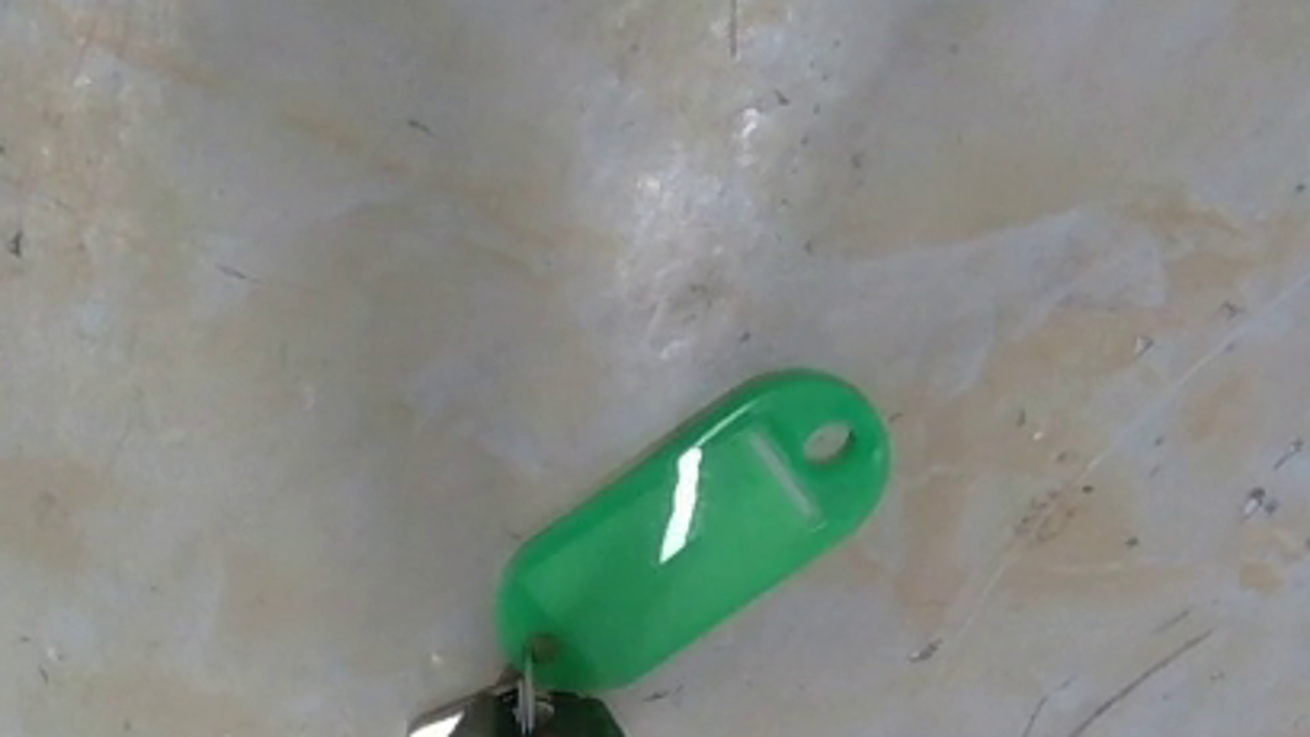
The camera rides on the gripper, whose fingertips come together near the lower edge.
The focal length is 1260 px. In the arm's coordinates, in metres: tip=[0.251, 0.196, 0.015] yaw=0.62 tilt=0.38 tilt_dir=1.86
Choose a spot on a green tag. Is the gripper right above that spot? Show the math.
Green tag: at (687, 536)
Where the gripper would land: (537, 695)
Gap right in the image: about 0.016 m
Gap up in the image: about 0.023 m
Image right, in the arm's axes = (cos(yaw), sin(yaw)) = (cos(0.62), sin(0.62)) = (0.814, 0.581)
Image up, in the arm's axes = (-sin(yaw), cos(yaw)) = (-0.581, 0.814)
Move = gap right * image right + gap up * image up = 0.016 * (0.814, 0.581) + 0.023 * (-0.581, 0.814) = (0.000, 0.028) m
Goal = tip + move = (0.251, 0.196) + (0.000, 0.028) = (0.251, 0.224) m
Length of the move = sqrt(0.000^2 + 0.028^2) = 0.028 m
Lined up (within 0.02 m)? 0.028 >= 0.02, so no
